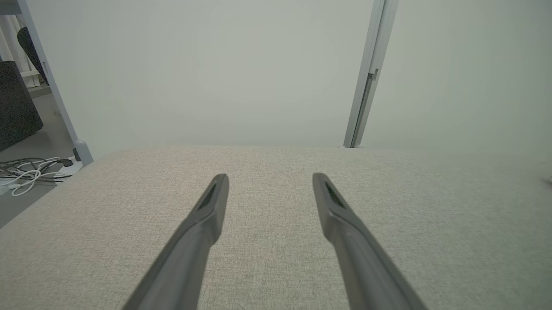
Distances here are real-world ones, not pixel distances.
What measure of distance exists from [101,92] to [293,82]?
1.948ft

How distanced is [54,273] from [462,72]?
3.188 ft

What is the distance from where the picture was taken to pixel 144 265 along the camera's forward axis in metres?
0.205

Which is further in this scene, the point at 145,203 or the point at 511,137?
the point at 511,137

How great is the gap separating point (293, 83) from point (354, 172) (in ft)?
1.271

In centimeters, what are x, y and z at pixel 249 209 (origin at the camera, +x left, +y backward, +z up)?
(3.3, -27.2, -7.7)

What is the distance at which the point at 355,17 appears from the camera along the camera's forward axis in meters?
0.569

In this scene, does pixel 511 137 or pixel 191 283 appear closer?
pixel 191 283

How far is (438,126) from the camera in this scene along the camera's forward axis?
723 mm

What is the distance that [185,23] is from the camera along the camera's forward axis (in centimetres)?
56.6

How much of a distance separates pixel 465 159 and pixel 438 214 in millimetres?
247

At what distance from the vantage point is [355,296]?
0.199 feet

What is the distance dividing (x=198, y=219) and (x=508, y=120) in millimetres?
1055

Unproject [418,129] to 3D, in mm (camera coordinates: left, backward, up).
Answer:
(-496, -730, 68)

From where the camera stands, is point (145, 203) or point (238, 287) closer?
point (238, 287)

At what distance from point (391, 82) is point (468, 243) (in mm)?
547

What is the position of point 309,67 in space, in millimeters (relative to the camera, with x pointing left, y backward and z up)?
(-103, -632, 240)

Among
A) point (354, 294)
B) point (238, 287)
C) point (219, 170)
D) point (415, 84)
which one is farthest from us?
point (415, 84)

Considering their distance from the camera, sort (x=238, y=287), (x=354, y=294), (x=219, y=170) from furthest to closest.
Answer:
1. (x=219, y=170)
2. (x=238, y=287)
3. (x=354, y=294)

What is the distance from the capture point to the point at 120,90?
649 millimetres

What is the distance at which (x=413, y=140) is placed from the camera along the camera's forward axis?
750 millimetres

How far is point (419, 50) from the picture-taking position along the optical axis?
610 mm

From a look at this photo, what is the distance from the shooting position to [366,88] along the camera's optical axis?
665 millimetres
